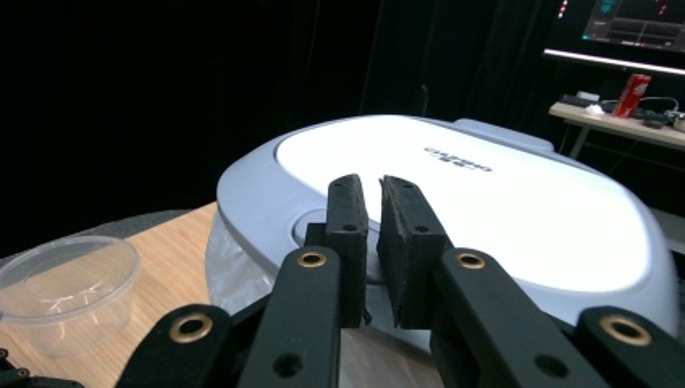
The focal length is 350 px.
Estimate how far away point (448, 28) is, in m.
1.45
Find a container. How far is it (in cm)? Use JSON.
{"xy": [67, 282], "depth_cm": 37.8}
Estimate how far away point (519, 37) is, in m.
1.75
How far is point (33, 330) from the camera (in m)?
0.30
